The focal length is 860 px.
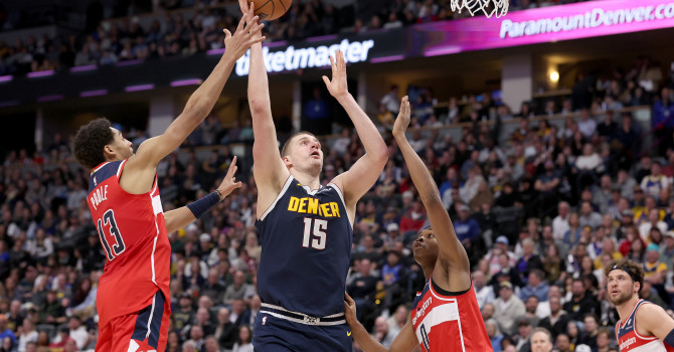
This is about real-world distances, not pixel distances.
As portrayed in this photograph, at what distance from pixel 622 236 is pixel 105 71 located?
1666cm

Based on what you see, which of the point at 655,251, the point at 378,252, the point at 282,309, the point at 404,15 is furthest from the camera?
the point at 404,15

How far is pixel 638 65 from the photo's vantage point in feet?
62.2

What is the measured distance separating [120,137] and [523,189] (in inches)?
471

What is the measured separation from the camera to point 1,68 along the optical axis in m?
26.9

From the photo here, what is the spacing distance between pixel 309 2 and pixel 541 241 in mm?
11491

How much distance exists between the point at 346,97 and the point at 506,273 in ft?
28.8

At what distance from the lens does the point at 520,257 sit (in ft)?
46.3

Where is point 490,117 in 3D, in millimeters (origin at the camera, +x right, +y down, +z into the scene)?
(3531, -1355, 19812)

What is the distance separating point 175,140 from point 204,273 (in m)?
12.3

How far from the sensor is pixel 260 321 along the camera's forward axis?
4.87 m

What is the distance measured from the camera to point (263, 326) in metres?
4.84

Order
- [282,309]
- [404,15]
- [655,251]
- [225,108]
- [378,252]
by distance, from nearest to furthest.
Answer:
[282,309], [655,251], [378,252], [404,15], [225,108]

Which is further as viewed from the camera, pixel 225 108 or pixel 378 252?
pixel 225 108

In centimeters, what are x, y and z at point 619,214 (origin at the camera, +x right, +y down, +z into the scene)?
(485, 67, 1479)

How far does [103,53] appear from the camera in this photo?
25.7 metres

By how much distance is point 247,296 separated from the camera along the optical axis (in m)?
15.6

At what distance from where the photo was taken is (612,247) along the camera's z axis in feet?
42.4

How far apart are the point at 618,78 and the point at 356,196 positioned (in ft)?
50.2

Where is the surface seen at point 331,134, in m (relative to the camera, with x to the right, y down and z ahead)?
(-0.15, -1.13, 23.31)

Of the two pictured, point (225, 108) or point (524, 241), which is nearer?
point (524, 241)

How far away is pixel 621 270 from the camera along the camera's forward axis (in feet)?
23.0
